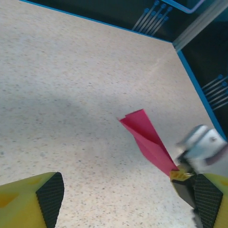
The distance from the camera to the plane @ <148, 140> is 30.5 cm.
Measured against the claw, the plane @ <148, 140> lies right.
